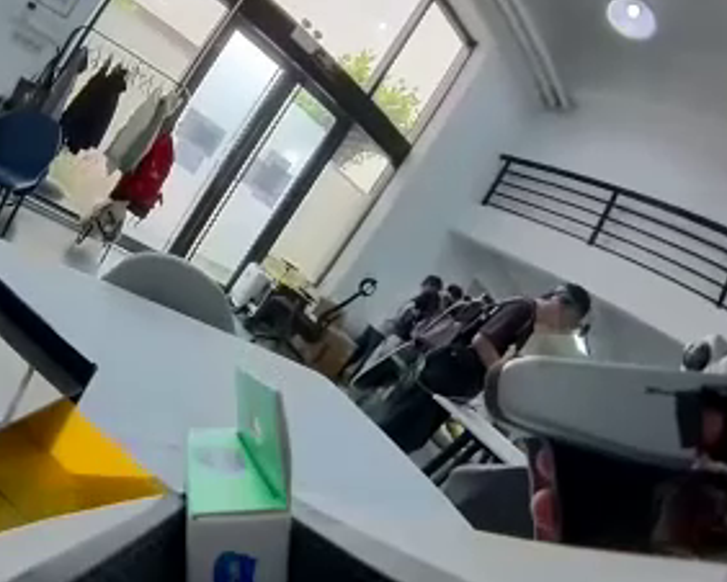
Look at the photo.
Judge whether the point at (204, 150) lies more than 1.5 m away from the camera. Yes
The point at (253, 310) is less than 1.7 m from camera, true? No
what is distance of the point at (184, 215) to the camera Around 3.43 m
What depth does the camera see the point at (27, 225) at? Around 2.08 m
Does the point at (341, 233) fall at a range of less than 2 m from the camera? No
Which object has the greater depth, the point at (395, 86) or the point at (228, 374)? The point at (395, 86)
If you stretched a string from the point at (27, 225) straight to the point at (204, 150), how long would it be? Around 1.76 m
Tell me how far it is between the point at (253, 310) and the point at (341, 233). Around 1.51 m
